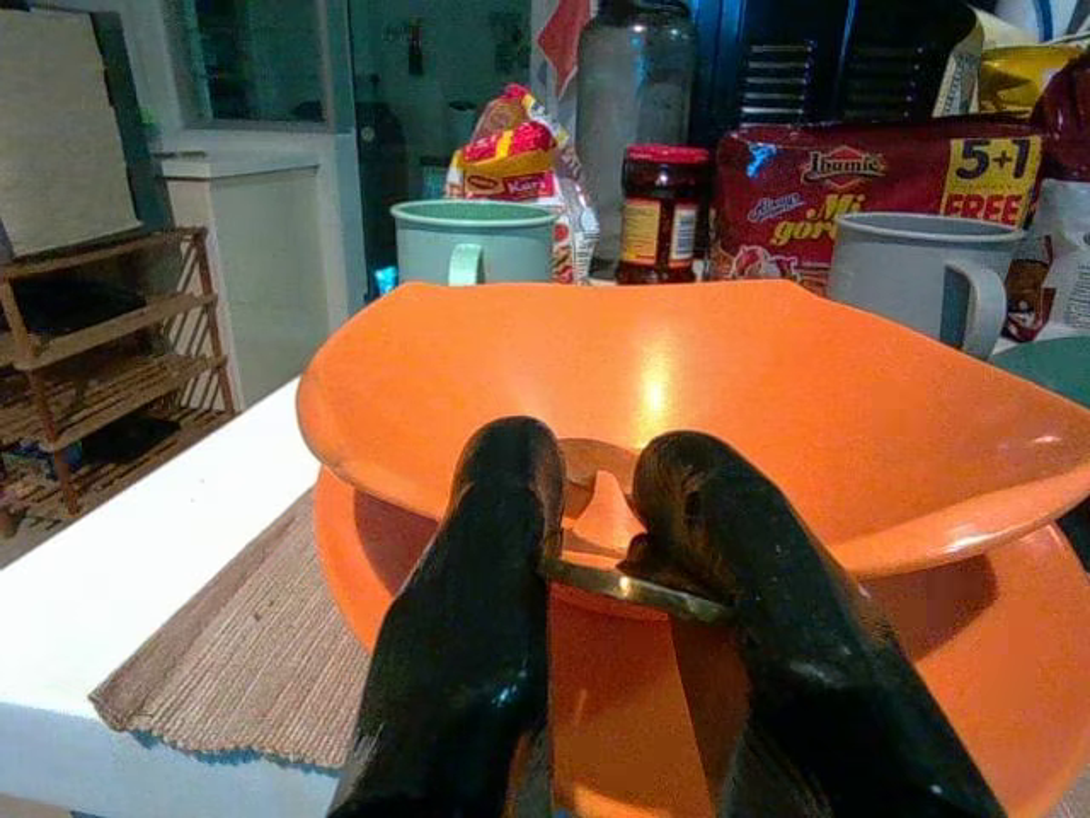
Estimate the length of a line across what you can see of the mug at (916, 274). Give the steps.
Actual span ≈ 8.0 cm
Edge pixels: (834, 257), (1005, 294)
Apparent span = √((1005 − 834)² + (294 − 257)²) = 175 px
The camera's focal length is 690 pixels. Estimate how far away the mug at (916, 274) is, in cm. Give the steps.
Depth = focal length × actual span ÷ apparent span = 690 × 8.0 ÷ 175 = 31.5 cm
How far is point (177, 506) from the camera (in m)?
0.23
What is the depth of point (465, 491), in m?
0.08
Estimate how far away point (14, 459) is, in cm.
135.6
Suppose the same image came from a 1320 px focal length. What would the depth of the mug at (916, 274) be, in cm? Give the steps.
Depth = focal length × actual span ÷ apparent span = 1320 × 8.0 ÷ 175 = 60.3 cm
